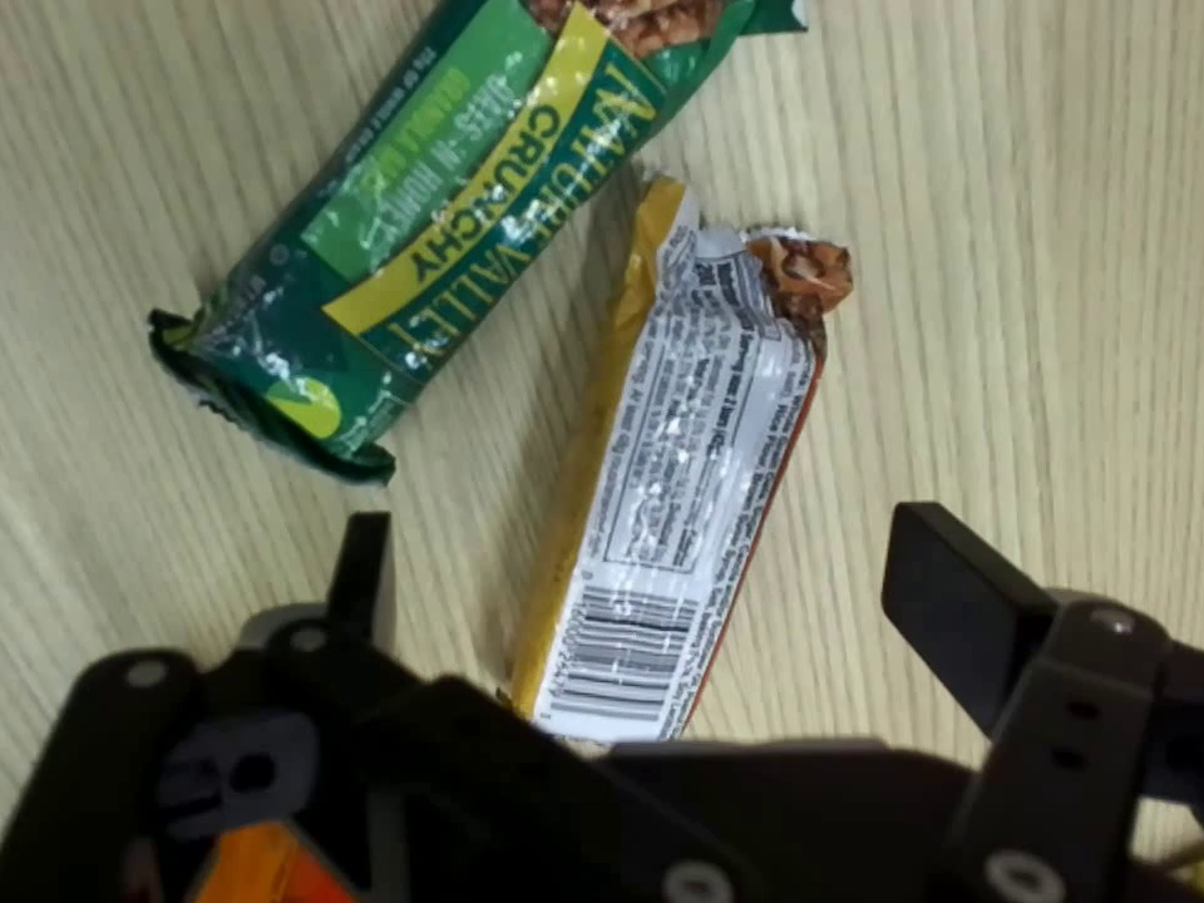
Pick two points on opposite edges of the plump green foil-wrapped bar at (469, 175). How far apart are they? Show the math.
Real size ≈ 3.9 cm
Endpoints: (377, 91), (547, 246)
Apparent size = √((547 − 377)² + (246 − 91)²) = 230 px
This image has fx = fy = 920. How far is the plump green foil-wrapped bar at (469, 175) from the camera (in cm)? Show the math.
Depth = focal length × real size / apparent size = 920 × 3.9 / 230 = 15.6 cm
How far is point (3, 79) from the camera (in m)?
0.16
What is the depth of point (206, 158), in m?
0.17
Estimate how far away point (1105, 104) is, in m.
0.18
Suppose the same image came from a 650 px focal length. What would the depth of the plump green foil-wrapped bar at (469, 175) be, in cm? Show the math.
Depth = focal length × real size / apparent size = 650 × 3.9 / 230 = 11.0 cm
